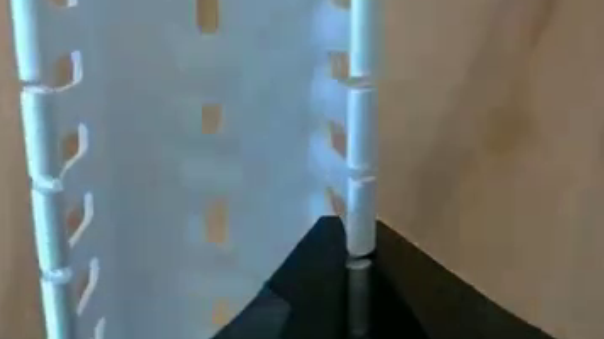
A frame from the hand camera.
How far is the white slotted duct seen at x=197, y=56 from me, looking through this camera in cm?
15.3 cm.
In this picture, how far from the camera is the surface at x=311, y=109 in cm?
The surface at x=311, y=109 sits about 15.9 cm away.
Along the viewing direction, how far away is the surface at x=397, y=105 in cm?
Close to 18.1 cm.
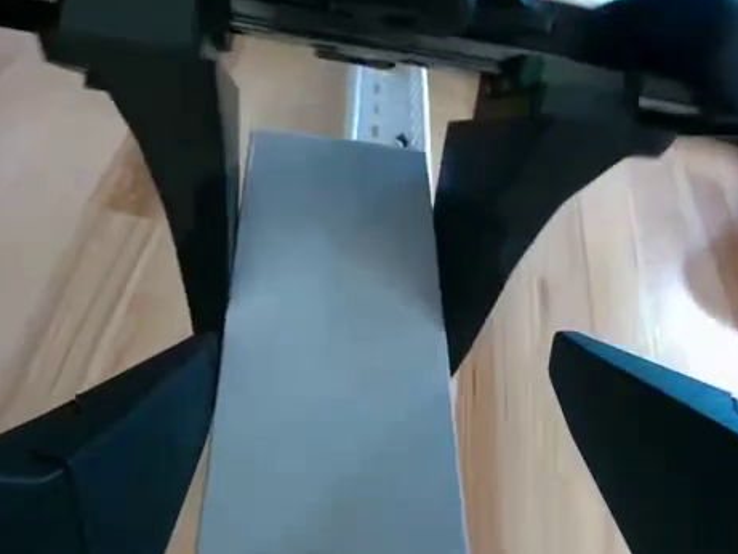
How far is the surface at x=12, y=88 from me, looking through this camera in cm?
32.9 cm.
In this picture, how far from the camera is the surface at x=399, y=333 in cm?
The surface at x=399, y=333 sits about 10.6 cm away.
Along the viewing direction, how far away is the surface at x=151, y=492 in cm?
Close to 7.5 cm.
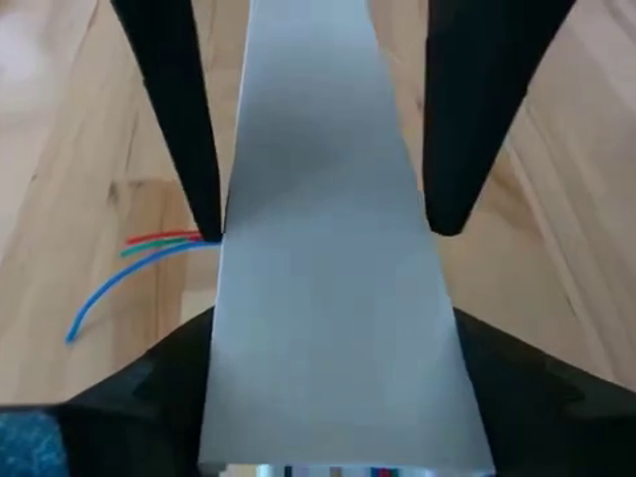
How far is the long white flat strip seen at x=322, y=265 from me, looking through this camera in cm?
9.7 cm.
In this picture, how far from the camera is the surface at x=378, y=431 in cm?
The surface at x=378, y=431 sits about 7.3 cm away.
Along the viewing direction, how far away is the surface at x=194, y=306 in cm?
Close to 21.1 cm.
